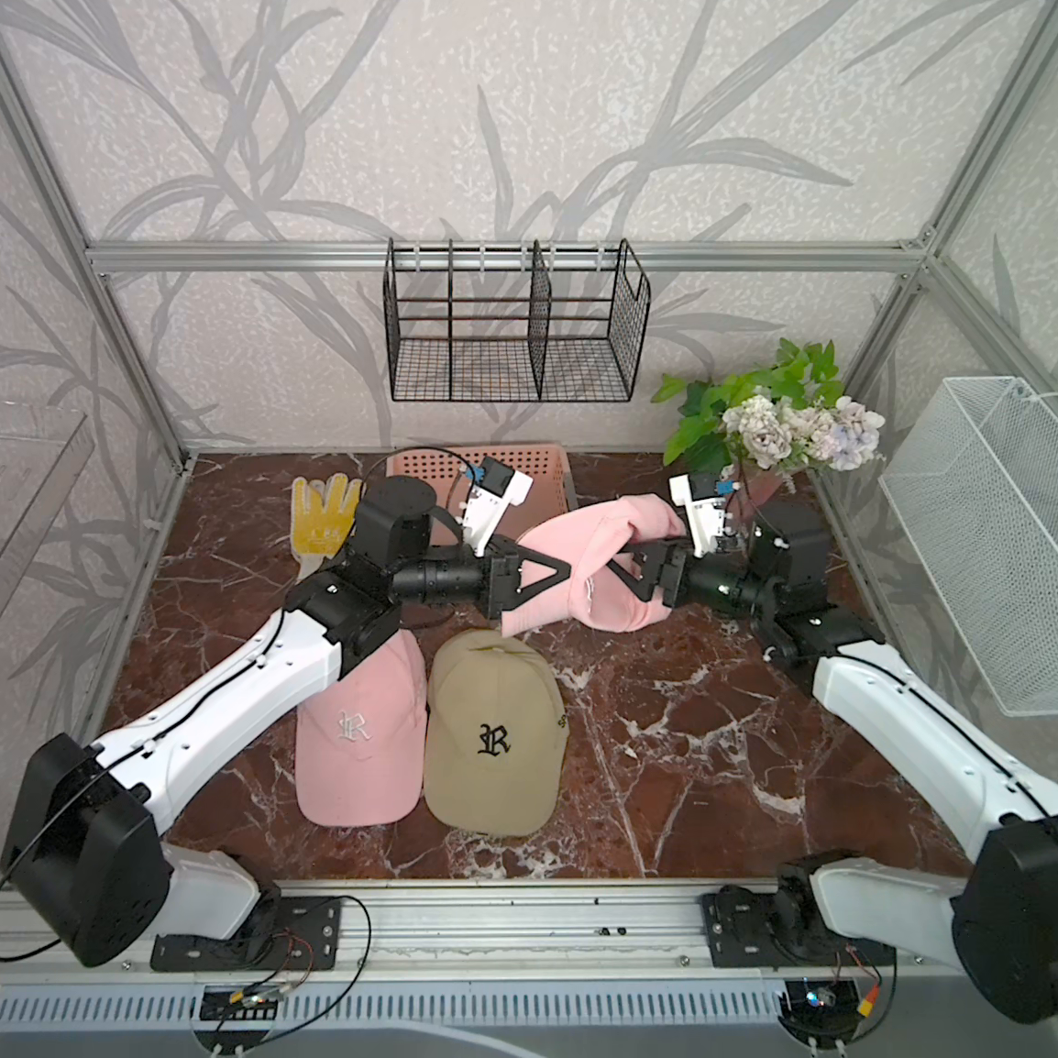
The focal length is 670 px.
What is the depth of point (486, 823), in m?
0.822
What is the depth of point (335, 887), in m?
0.806
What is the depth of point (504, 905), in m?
0.786
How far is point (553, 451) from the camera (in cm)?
113.6
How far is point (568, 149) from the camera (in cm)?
87.4
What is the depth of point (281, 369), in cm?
113.5
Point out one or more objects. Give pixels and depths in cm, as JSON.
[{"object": "beige baseball cap", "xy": [497, 734], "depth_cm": 83.1}, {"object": "black wire rack", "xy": [461, 324], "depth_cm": 106.7}, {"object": "pink vase with flowers", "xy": [777, 424], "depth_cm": 85.2}]
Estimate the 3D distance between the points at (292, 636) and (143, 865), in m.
0.178
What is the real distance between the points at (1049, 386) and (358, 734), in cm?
90.3
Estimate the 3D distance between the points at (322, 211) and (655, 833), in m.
0.921
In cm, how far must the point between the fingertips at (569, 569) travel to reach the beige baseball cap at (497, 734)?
26.8
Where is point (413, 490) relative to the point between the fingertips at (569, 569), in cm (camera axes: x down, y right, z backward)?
-7.9, -15.2, 9.3
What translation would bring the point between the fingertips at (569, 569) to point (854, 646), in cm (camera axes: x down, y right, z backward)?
5.7, 22.9, 10.6
